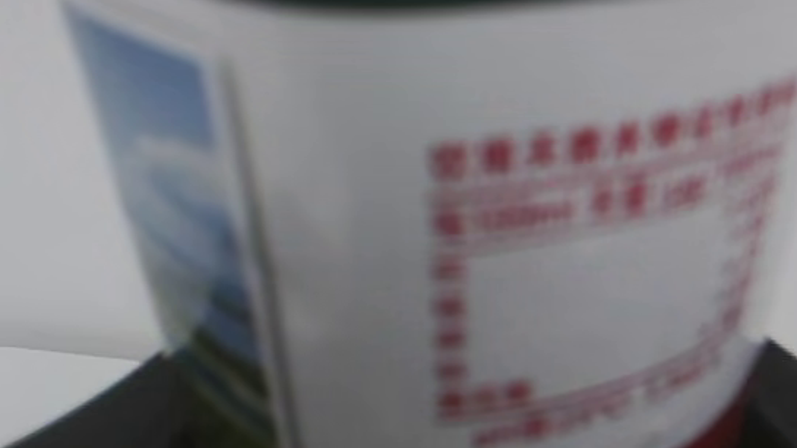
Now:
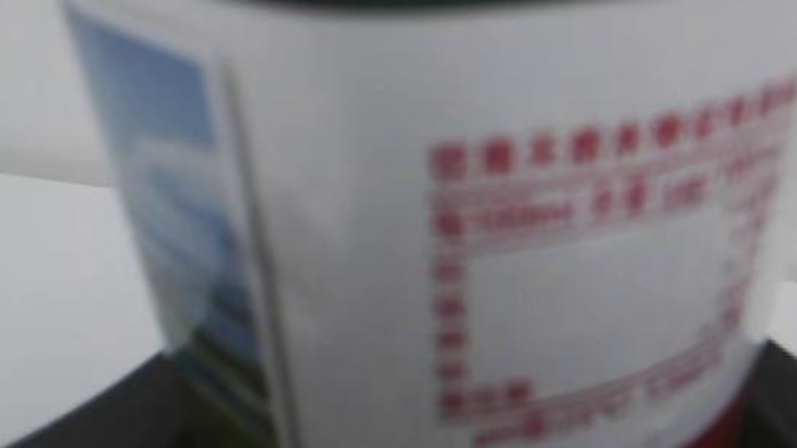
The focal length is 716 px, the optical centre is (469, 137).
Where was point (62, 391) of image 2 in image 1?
out of view
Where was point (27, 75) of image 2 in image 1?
[47, 262]
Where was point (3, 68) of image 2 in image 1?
[27, 257]
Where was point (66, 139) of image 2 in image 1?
[78, 313]
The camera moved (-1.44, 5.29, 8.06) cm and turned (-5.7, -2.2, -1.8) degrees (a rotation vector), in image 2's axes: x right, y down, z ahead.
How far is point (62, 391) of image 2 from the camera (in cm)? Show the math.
In image 1: out of view, so can't triangulate
Depth ~ 25.0 cm
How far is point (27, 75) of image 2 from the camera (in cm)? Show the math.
In image 1: (47, 262)
Lens distortion: small
With the camera's turn undone = (47, 262) rotated by (5.7, 2.2, 1.8) degrees = (85, 175)
Parallax in y = 175 - 75 = 100 px
Pixels from centre = 175 - 137 = 38 px
Depth = (focal length * move down - pixels from centre * move ahead) / parallax = (716 * 5.29 - 38 * 8.06) / 100 = (3787.64 - 306.28) / 100 = 3481.36 / 100 = 34.8 cm
